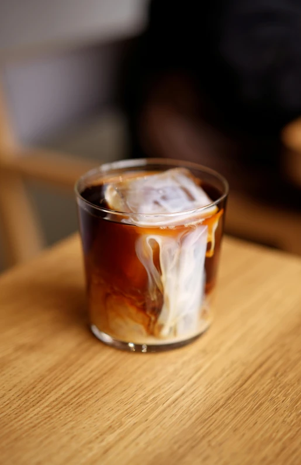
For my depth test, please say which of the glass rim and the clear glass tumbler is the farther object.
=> glass rim
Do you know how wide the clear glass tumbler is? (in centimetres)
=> 7.0
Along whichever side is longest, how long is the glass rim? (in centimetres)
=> 9.2
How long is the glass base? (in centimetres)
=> 6.0
